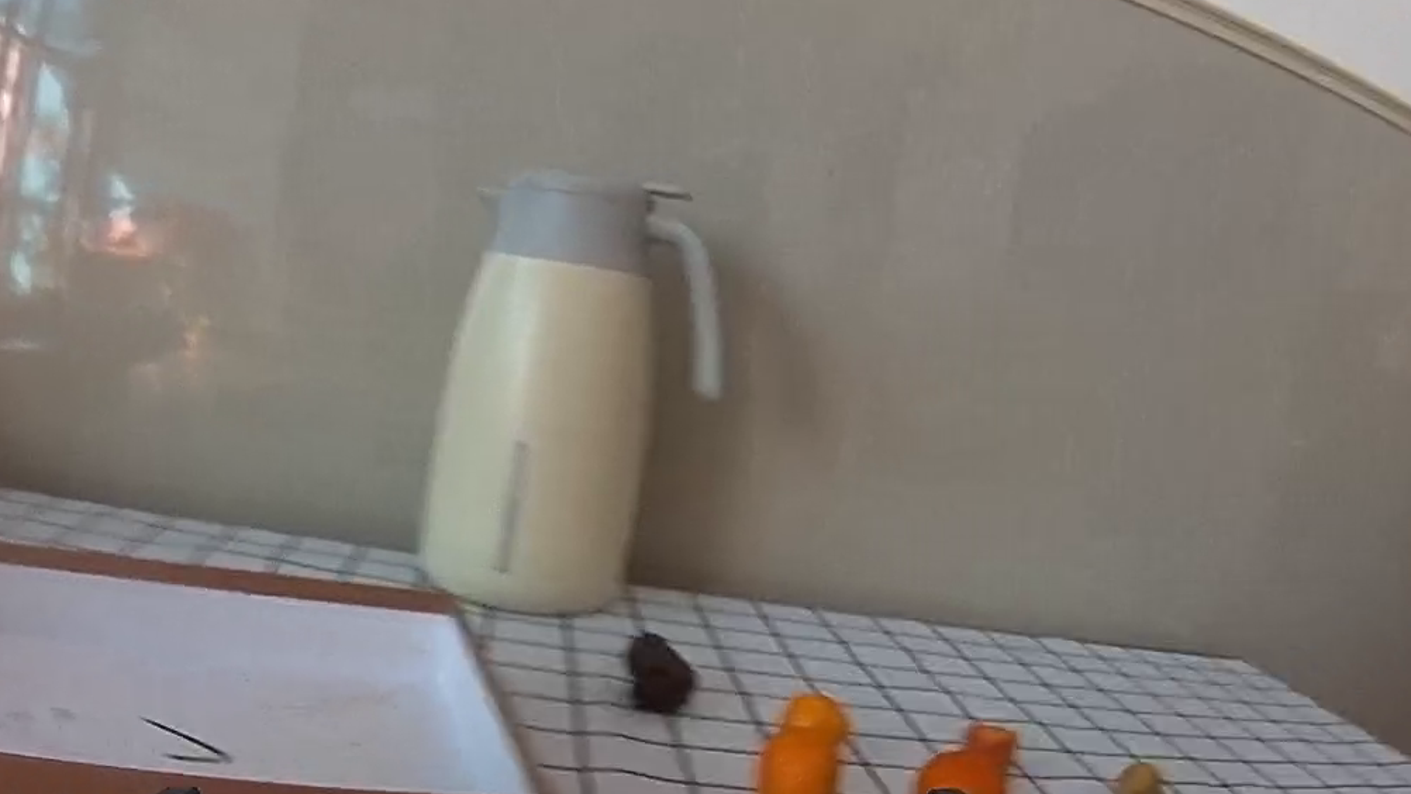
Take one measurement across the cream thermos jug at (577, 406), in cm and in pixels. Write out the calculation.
Actual size ≈ 26.9 cm
Edges: (530, 610), (629, 184)
Apparent size = √((629 − 530)² + (610 − 184)²) = 437 px
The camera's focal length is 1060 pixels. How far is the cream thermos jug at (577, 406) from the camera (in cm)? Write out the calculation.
Distance = focal length × actual size / apparent size = 1060 × 26.9 / 437 = 65.2 cm
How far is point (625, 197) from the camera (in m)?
0.62
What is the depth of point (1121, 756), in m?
0.55
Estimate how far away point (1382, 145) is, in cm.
74.5
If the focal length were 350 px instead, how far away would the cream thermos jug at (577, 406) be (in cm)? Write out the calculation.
Distance = focal length × actual size / apparent size = 350 × 26.9 / 437 = 21.5 cm
